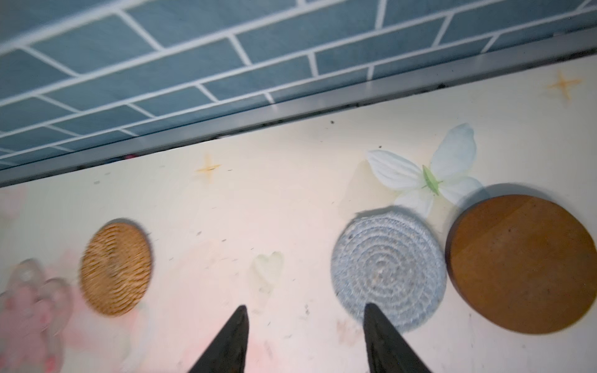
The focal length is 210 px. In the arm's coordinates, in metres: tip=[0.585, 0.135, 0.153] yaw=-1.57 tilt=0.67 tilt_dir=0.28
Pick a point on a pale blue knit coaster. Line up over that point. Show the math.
Pale blue knit coaster: pixel (387, 268)
Where the gripper would land: (327, 269)
Gap right in the picture ≈ 0.060 m
Gap up in the picture ≈ 0.003 m
Picture right, in the arm's axes = (cos(yaw), sin(yaw)) = (cos(-1.57), sin(-1.57)) = (0.001, -1.000)
Picture up, in the arm's axes = (-sin(yaw), cos(yaw)) = (1.000, 0.001)
Move = gap right × picture right + gap up × picture up = 0.060 × (0.001, -1.000) + 0.003 × (1.000, 0.001) = (0.003, -0.060) m
New position = tip + move = (0.585, 0.135) + (0.003, -0.060) = (0.588, 0.075) m
Length of the move = √(0.003² + (-0.060)²) = 0.060 m
Lined up before moving (within 0.02 m)? 0.060 ≥ 0.02, so no
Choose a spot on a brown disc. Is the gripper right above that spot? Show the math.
Brown disc: pixel (520, 264)
Where the gripper would land: (327, 269)
Gap right in the picture ≈ 0.170 m
Gap up in the picture ≈ 0.009 m
Picture right, in the arm's axes = (cos(yaw), sin(yaw)) = (cos(-1.57), sin(-1.57)) = (0.001, -1.000)
Picture up, in the arm's axes = (-sin(yaw), cos(yaw)) = (1.000, 0.001)
Move = gap right × picture right + gap up × picture up = 0.170 × (0.001, -1.000) + 0.009 × (1.000, 0.001) = (0.009, -0.170) m
New position = tip + move = (0.585, 0.135) + (0.009, -0.170) = (0.594, -0.035) m
Length of the move = √(0.009² + (-0.170)²) = 0.170 m
Lined up (within 0.02 m)? 0.170 ≥ 0.02, so no
